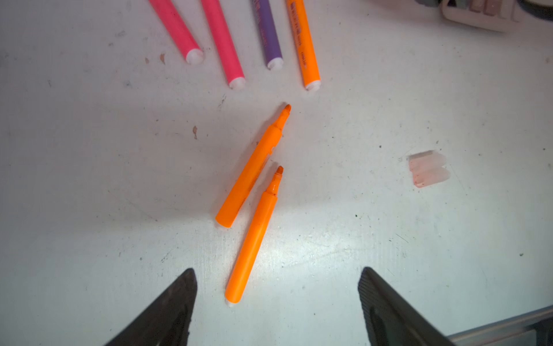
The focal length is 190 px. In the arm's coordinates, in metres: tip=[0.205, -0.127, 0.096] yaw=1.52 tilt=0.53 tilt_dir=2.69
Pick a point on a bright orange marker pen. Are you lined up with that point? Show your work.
Bright orange marker pen: pixel (306, 63)
Where the gripper would land: (256, 232)
Error right in the picture ≈ 0.047 m
Error up in the picture ≈ 0.147 m
Picture right, in the arm's axes = (cos(yaw), sin(yaw)) = (cos(1.52), sin(1.52)) = (0.051, 0.999)
Picture up, in the arm's axes = (-sin(yaw), cos(yaw)) = (-0.999, 0.051)
Move = error right × picture right + error up × picture up = 0.047 × (0.051, 0.999) + 0.147 × (-0.999, 0.051) = (-0.144, 0.054) m
New position = tip + move = (0.205, -0.127) + (-0.144, 0.054) = (0.061, -0.073) m
Length of the move = √((-0.144)² + 0.054²) = 0.154 m
Lined up (within 0.02 m)? 0.154 ≥ 0.02, so no
